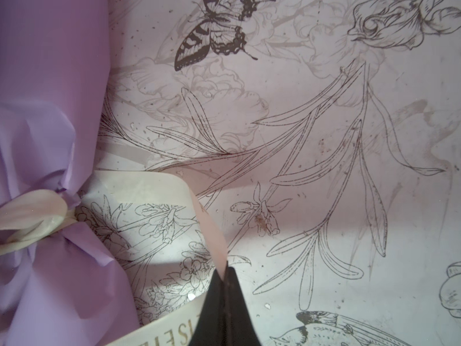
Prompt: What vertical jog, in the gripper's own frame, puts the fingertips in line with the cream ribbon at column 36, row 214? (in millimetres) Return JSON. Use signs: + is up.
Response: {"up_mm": 9}

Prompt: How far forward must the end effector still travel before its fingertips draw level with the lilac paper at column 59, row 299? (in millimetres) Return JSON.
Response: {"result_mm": 9}

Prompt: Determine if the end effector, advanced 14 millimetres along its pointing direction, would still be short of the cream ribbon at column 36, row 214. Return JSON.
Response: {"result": true}

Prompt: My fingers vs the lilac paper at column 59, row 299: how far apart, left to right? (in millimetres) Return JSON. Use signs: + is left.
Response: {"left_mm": 94}

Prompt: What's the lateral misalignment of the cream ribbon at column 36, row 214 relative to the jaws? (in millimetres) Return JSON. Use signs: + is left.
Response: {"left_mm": 114}

